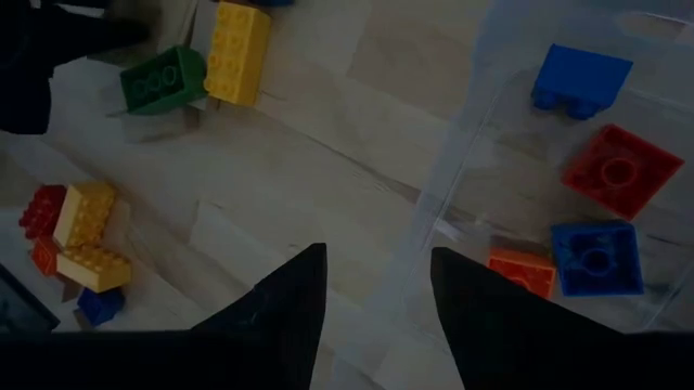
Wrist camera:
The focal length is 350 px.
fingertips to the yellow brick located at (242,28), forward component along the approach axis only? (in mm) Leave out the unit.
165
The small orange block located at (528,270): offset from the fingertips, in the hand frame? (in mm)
right: 79 / down: 41 / forward: 56
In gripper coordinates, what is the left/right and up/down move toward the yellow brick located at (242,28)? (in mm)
left: 83 / up: 79
